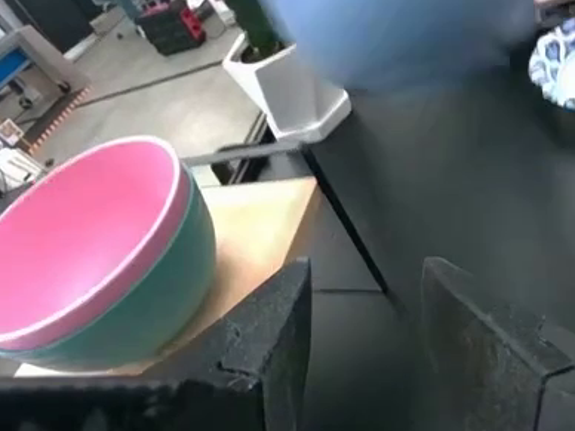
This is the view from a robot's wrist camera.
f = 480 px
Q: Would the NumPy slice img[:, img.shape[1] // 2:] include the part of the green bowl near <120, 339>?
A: no
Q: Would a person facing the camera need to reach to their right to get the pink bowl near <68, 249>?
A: yes
